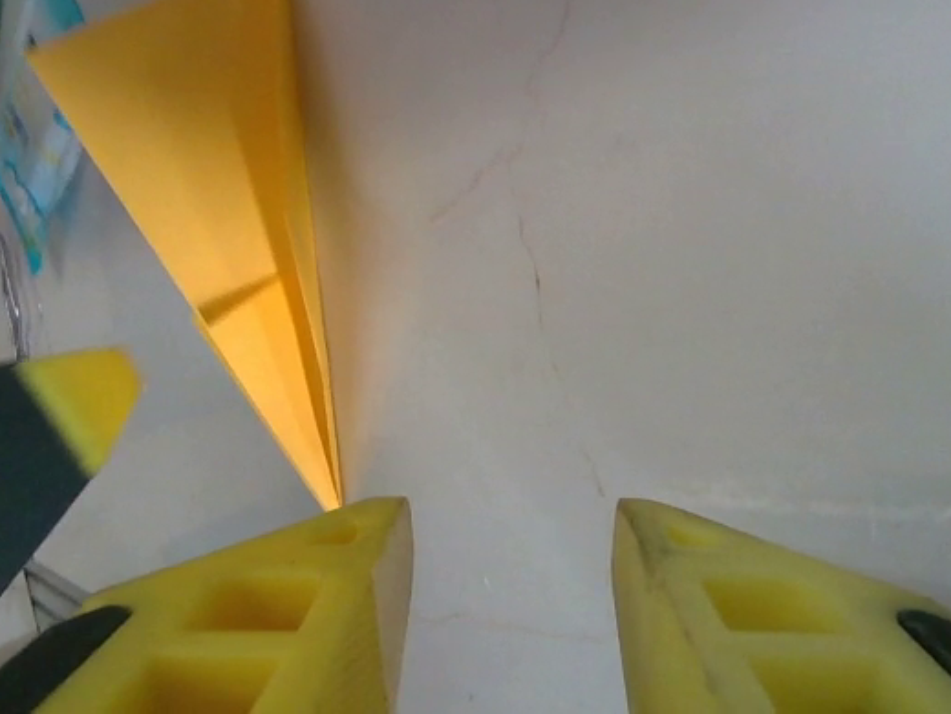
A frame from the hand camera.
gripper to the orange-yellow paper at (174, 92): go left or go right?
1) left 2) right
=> 1
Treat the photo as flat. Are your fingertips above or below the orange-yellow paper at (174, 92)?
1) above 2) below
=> 2
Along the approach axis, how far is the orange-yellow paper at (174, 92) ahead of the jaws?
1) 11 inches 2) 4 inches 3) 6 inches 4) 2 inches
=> 3
